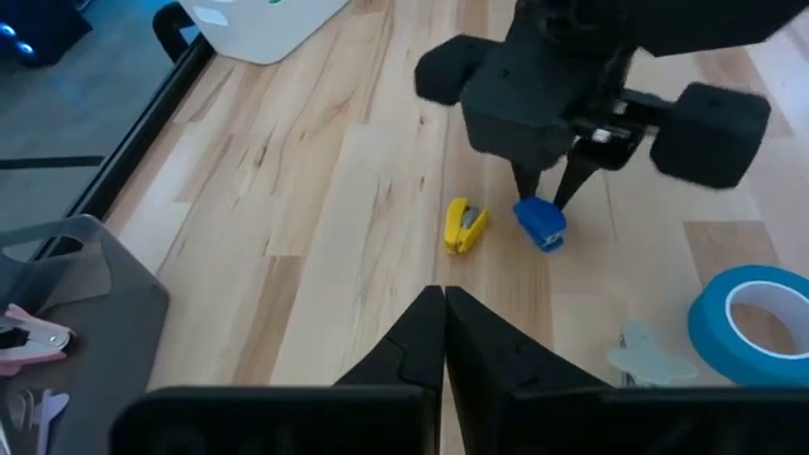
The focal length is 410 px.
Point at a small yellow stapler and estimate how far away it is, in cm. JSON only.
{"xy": [464, 223], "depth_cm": 28.9}
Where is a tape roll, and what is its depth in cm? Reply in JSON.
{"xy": [762, 286], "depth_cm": 21.8}
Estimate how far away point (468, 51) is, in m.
0.256
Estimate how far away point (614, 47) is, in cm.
18.1
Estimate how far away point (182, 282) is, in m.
0.324
